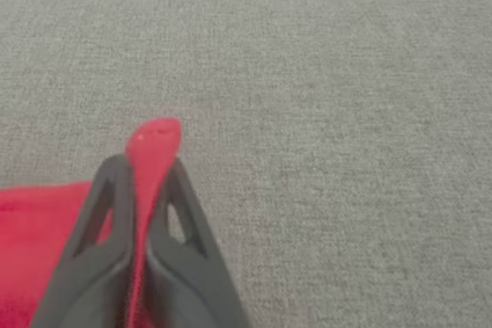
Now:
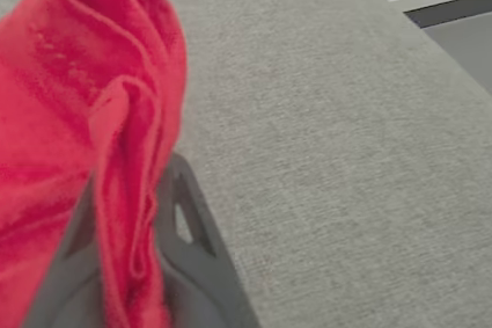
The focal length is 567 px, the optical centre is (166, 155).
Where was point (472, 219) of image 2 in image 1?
out of view
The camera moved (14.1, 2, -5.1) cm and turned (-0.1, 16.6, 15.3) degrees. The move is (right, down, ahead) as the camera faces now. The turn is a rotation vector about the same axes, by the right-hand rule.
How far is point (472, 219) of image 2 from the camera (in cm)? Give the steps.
Match in image 1: out of view, so can't triangulate
Depth ~ 19.8 cm
